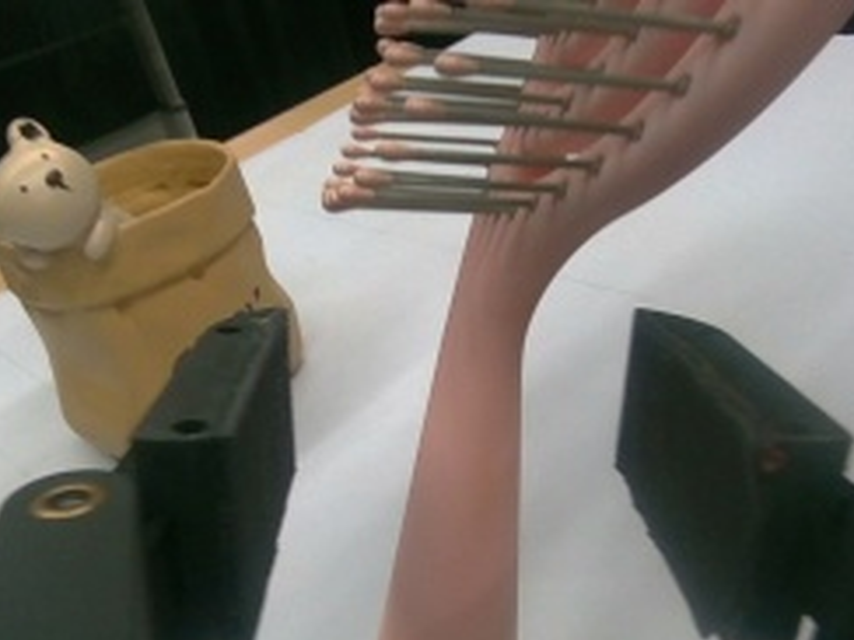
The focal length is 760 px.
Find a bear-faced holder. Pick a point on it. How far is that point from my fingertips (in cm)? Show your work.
Where the fingertips would meet: at (455, 388), depth: about 10.8 cm
Bear-faced holder: at (124, 243), depth: about 20.5 cm
Ahead = object depth - fingertip depth = 20.5 - 10.8 = 9.7 cm
Right of the fingertips: about -8.5 cm
Down from the fingertips: about -4.4 cm
Distance = sqrt(ahead^2 + right^2 + down^2) = sqrt(9.7^2 + (-8.5)^2 + (-4.4)^2) = 13.6 cm
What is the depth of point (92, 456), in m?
0.26
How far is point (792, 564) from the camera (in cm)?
7.9
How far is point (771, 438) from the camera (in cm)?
7.5
